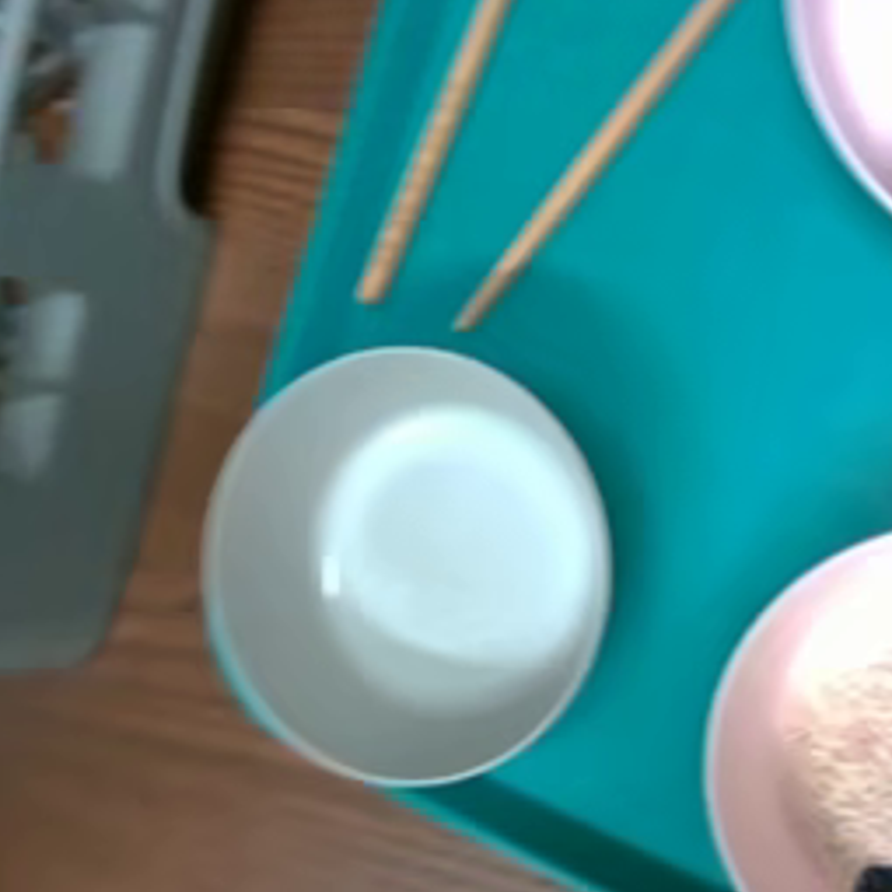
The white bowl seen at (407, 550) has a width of 4.6 inches.
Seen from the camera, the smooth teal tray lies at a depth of 12.2 inches.
